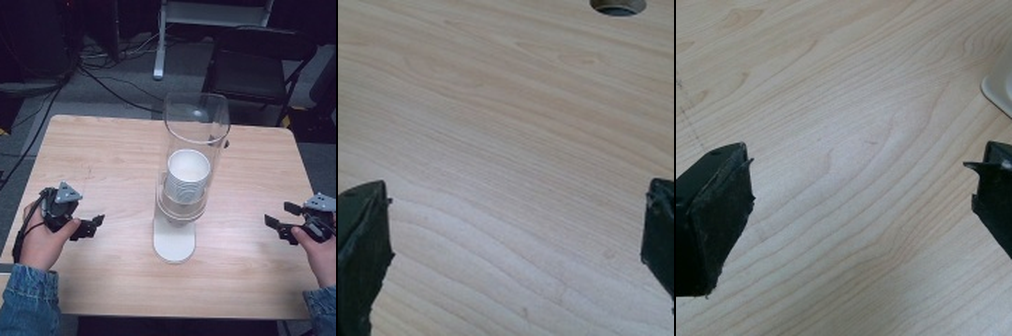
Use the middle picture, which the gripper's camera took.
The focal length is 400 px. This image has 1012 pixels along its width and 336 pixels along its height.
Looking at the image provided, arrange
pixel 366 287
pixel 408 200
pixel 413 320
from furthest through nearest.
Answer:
pixel 408 200 > pixel 413 320 > pixel 366 287

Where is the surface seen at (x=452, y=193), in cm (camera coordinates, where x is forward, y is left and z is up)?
(23.2, 3.1, -1.5)

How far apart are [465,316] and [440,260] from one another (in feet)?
0.109

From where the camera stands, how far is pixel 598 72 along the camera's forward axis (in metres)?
0.303

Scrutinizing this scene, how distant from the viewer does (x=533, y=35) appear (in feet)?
1.110

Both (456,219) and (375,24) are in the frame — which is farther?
(375,24)

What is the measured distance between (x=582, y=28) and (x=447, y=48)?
0.379 ft

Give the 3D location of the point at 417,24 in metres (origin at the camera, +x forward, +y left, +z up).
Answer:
(0.359, 0.080, 0.130)

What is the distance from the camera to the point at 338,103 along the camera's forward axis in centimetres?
29.0

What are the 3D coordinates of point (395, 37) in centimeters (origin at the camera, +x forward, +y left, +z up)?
(34.7, 9.7, 11.4)

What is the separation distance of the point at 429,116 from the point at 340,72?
98 millimetres

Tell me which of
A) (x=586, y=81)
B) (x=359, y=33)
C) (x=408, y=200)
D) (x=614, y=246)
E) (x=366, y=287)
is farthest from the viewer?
(x=359, y=33)

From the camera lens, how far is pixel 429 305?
18.8 cm

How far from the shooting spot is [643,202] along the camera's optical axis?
0.225 meters

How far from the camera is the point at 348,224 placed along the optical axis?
0.075m

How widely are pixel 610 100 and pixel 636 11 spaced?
137mm

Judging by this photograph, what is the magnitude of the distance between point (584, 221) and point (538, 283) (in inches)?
1.75

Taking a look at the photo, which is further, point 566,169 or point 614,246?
point 566,169

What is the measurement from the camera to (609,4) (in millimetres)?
387

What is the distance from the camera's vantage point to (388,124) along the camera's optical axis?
274 mm

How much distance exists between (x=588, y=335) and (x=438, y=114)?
0.171m

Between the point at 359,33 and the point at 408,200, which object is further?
the point at 359,33

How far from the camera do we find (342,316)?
66 mm
